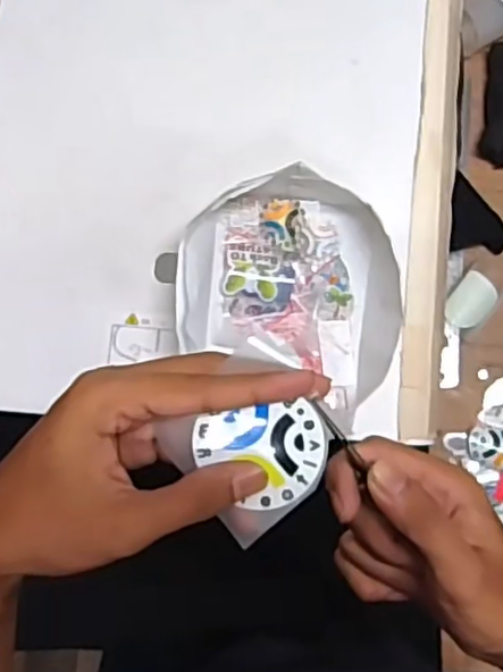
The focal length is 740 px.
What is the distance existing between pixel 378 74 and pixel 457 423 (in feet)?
1.12

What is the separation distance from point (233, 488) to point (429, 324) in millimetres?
298

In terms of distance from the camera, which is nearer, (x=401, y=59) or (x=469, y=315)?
(x=401, y=59)

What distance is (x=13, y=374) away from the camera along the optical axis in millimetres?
581

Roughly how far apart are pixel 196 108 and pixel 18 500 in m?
0.38

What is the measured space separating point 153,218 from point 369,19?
9.44 inches

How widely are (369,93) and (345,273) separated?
149mm

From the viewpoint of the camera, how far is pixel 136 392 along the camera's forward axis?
31.7 cm

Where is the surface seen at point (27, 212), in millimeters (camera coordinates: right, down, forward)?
(-178, -98, 592)

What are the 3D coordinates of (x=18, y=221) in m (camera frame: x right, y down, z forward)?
(-0.185, -0.091, 0.592)

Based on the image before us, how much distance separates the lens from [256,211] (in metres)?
0.57

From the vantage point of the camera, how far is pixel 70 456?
0.31 meters

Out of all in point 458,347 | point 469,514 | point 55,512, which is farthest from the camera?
point 458,347

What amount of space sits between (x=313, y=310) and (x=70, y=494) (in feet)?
0.97

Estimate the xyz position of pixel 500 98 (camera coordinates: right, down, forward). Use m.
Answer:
(0.254, -0.243, 0.749)

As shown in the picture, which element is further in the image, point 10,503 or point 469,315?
point 469,315

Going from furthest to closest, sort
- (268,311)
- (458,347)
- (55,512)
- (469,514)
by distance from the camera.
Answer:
(458,347) > (268,311) > (469,514) > (55,512)

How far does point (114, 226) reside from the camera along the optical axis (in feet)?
1.92

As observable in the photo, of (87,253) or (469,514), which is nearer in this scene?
(469,514)

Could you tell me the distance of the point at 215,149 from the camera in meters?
0.59

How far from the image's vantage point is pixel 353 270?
575 mm

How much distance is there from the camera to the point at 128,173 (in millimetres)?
591

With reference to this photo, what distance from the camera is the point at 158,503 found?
0.32 metres
